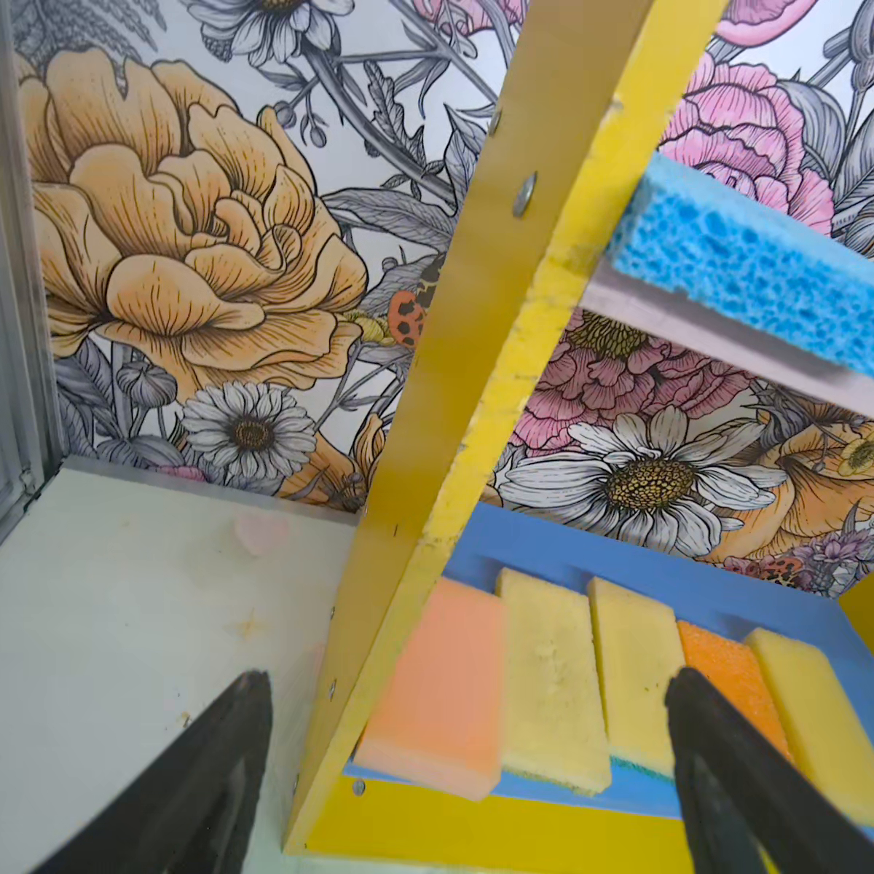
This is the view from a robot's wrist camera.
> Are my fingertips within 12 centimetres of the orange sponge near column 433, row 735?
no
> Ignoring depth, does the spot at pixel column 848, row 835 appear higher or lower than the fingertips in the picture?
lower
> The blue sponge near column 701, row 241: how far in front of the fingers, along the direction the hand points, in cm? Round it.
4 centimetres
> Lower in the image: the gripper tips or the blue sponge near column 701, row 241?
the gripper tips
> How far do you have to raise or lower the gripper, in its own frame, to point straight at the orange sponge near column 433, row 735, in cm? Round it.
down: 16 centimetres
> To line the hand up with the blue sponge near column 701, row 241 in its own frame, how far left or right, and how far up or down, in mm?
right: 45 millimetres, up: 74 millimetres
